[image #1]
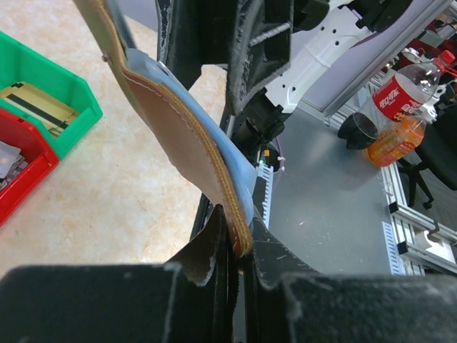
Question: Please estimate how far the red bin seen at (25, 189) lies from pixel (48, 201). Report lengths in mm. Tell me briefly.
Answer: Approximately 44 millimetres.

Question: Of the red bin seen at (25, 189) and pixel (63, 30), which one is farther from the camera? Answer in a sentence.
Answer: Pixel (63, 30) is more distant.

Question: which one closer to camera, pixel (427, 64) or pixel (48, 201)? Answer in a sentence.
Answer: Pretty sure it's pixel (48, 201).

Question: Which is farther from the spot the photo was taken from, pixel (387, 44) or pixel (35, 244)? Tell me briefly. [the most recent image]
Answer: Probably pixel (387, 44).

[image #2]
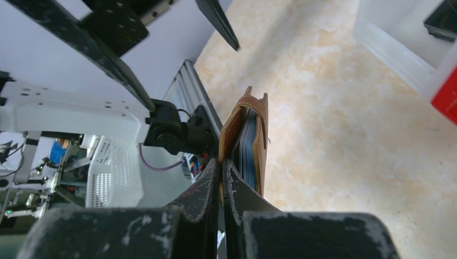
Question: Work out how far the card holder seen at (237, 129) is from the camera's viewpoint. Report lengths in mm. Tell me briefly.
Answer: 154 millimetres or so.

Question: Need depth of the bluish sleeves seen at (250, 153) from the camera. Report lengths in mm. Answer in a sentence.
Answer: It's roughly 139 millimetres from the lens.

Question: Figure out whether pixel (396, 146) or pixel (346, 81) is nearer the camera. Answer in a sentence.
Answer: Pixel (396, 146) is in front.

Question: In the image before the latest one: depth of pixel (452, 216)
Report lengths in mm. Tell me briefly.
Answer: Maybe 2753 millimetres.

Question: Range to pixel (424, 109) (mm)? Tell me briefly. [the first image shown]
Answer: Maybe 800 millimetres.

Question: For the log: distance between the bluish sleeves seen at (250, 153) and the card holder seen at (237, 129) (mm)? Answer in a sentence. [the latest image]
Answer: It's about 22 millimetres.

